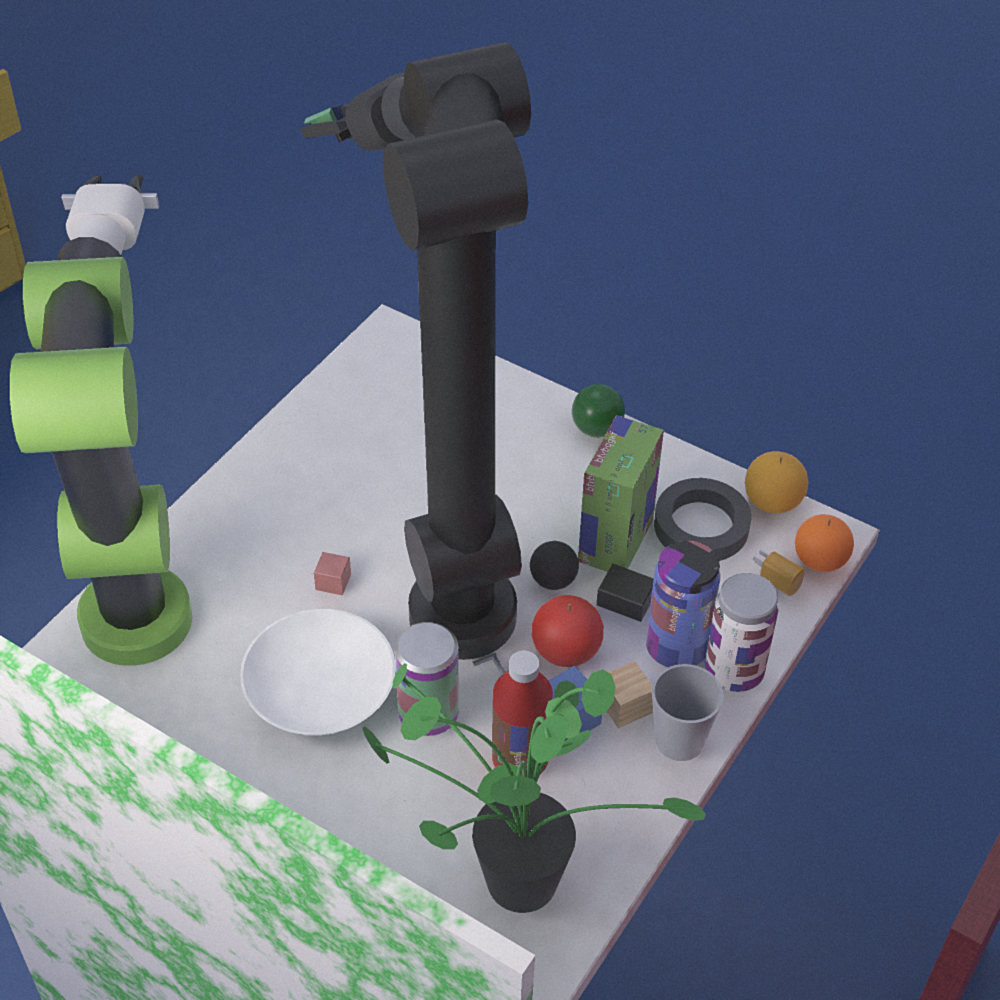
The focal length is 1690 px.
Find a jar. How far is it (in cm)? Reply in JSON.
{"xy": [742, 631], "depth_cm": 176.9}
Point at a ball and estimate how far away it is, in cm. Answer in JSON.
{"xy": [596, 409], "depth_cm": 206.4}
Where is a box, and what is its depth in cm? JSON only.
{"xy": [619, 494], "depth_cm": 186.3}
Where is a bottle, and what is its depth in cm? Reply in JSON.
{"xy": [518, 707], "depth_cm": 168.6}
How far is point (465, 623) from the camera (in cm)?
186.9
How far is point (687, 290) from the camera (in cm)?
341.9
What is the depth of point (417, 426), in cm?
212.2
